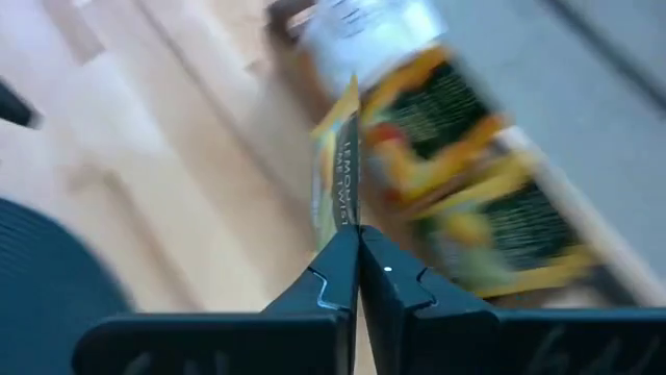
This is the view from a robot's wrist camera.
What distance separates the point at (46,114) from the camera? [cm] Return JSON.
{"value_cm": 26.9}

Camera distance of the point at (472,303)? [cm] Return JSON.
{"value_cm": 6.1}

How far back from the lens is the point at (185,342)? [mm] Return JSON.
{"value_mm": 34}

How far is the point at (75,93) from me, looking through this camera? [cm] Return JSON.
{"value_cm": 27.4}

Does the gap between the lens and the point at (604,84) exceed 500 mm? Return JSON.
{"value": true}

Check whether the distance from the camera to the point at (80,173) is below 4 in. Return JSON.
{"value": false}

